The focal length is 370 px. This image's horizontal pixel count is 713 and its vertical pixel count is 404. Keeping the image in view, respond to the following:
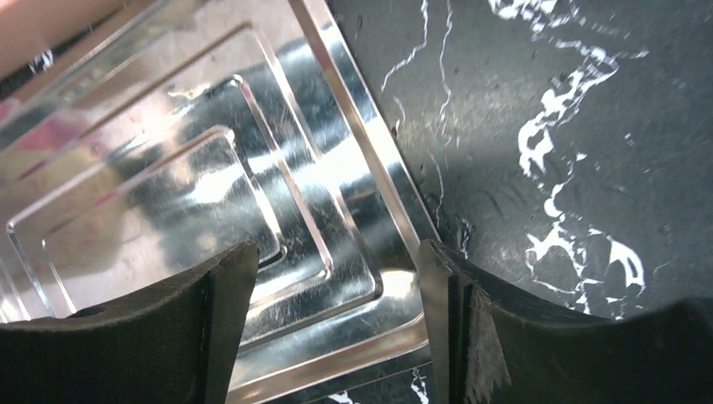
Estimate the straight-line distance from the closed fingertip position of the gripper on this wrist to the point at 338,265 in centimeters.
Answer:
6.8

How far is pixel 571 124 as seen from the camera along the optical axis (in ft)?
0.59

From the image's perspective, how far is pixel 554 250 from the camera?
0.616 feet

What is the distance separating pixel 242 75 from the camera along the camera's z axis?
213 mm

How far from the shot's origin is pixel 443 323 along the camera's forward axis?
0.11 m

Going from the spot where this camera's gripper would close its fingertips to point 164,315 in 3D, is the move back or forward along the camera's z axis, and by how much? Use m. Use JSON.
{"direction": "back", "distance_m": 0.075}

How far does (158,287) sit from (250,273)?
4.4cm

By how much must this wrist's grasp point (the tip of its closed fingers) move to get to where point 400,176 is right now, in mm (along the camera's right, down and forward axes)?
(32, -33, 51)

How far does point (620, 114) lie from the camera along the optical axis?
6.83 inches

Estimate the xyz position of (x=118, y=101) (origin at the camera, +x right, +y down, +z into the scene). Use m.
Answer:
(-0.155, -0.068, 0.235)

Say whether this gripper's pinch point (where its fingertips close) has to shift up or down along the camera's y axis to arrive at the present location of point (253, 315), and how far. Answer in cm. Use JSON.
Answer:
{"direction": "down", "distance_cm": 5.3}

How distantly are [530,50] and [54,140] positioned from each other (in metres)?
0.31

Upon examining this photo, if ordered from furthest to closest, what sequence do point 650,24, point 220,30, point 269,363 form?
point 269,363, point 220,30, point 650,24

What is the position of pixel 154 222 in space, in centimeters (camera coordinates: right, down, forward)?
(-13.4, 1.1, 24.0)

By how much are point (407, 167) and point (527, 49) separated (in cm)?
8.3

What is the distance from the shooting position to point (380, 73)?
0.644 feet

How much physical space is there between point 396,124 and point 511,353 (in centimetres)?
15.2

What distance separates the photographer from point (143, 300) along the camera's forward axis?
8.3 centimetres

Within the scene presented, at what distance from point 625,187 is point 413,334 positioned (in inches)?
5.27

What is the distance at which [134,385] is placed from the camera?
0.06m

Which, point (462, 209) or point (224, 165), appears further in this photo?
point (224, 165)

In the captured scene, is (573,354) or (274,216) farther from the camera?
(274,216)

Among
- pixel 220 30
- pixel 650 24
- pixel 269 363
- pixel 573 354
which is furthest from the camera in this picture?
pixel 269 363

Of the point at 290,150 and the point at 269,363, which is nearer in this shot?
the point at 290,150

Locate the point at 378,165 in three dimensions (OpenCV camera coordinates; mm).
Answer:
(12, -22, 202)

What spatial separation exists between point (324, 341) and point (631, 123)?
0.660ft

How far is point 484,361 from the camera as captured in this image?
76 mm
